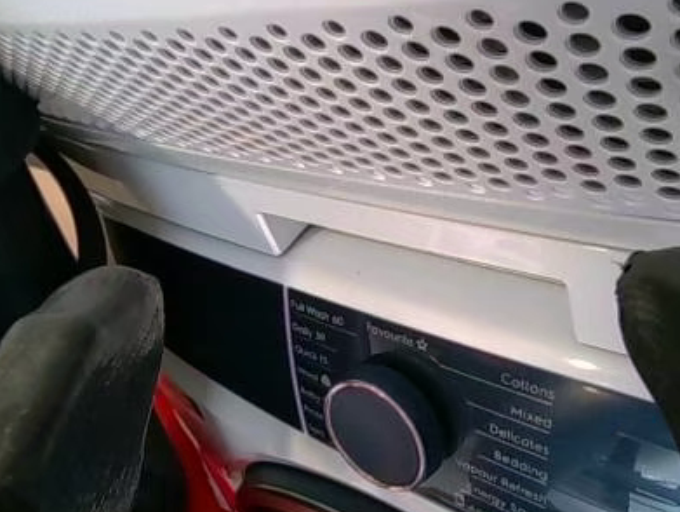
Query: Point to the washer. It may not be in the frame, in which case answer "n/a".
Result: [491, 441]
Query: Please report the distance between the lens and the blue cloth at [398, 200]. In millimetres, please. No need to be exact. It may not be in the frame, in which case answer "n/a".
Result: n/a
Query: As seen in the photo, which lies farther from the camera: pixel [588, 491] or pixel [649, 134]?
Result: Pixel [588, 491].
